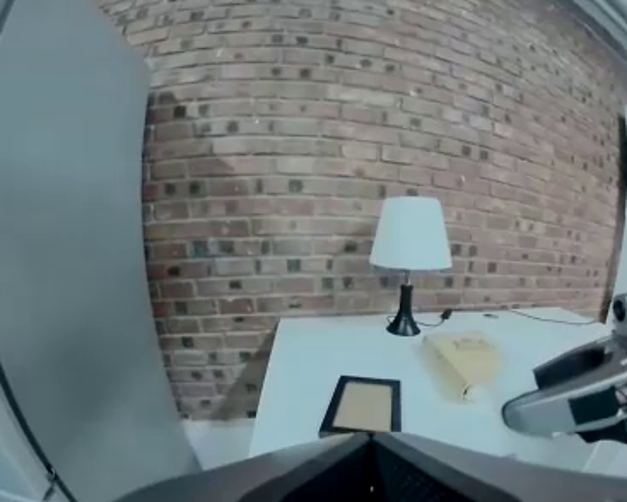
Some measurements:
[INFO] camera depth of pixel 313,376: 457 millimeters
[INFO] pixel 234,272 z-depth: 762 millimeters
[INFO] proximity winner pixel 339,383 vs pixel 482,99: Pixel 339,383
